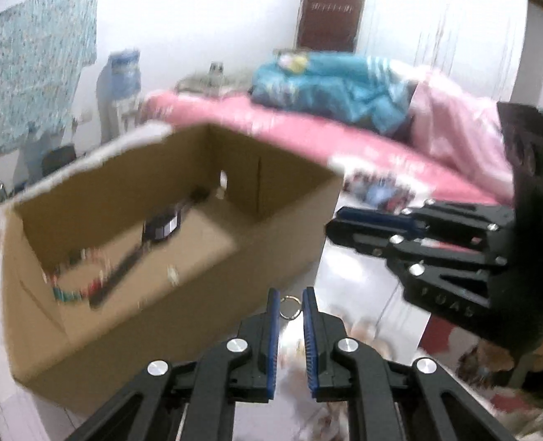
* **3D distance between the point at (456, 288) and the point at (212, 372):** 4.1 inches.
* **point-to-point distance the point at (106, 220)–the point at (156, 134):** 15.3 inches.
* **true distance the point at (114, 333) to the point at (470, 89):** 110.0 inches.
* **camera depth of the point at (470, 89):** 63.7 inches.
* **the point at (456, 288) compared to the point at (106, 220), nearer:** The point at (456, 288).
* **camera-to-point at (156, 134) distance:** 23.2 inches.
